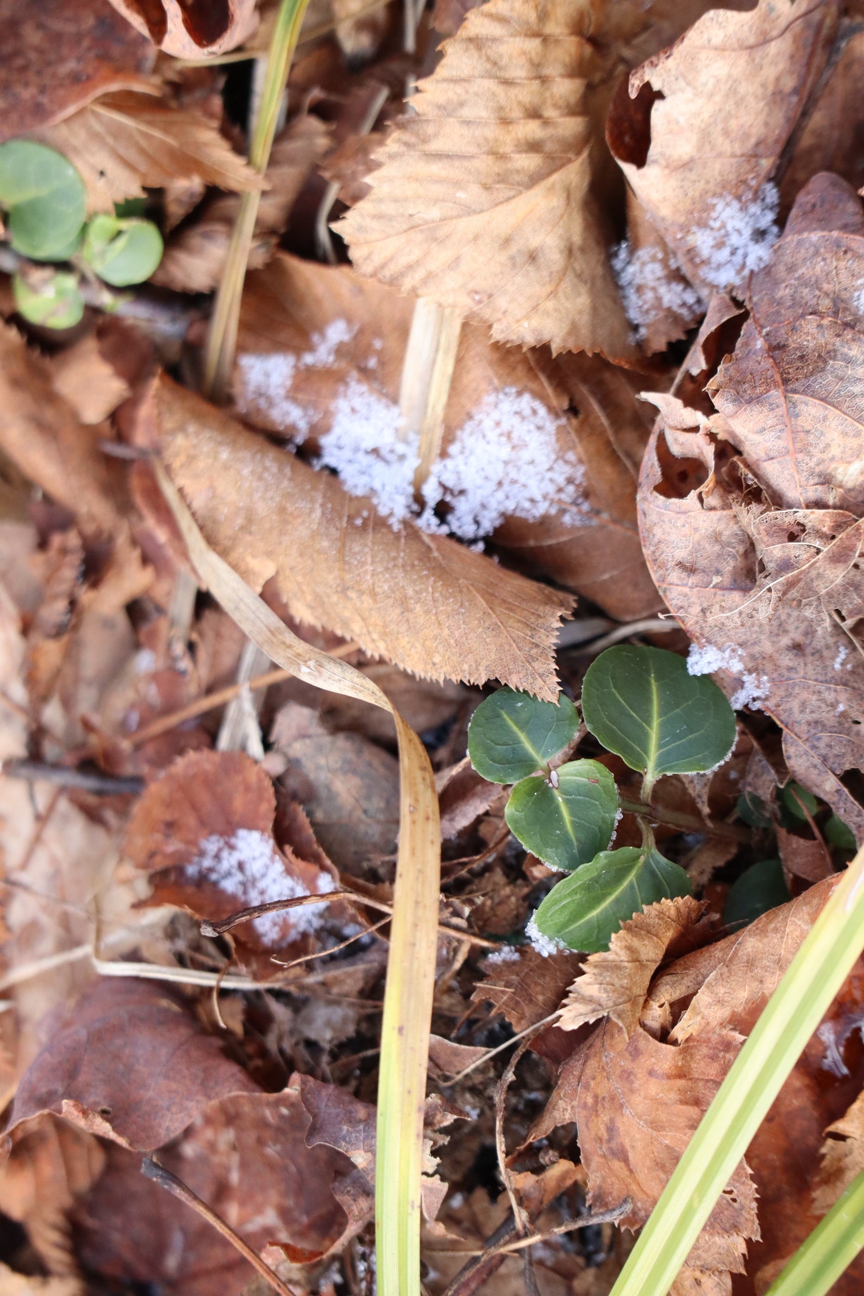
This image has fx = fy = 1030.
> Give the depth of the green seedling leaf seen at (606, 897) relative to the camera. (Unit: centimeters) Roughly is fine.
Estimated at 11 centimeters.
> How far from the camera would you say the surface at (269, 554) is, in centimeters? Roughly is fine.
12 centimeters or so.
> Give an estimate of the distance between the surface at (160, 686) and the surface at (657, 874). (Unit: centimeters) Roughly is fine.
I'd say 7 centimeters.
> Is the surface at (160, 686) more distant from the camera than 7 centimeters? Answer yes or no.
Yes.
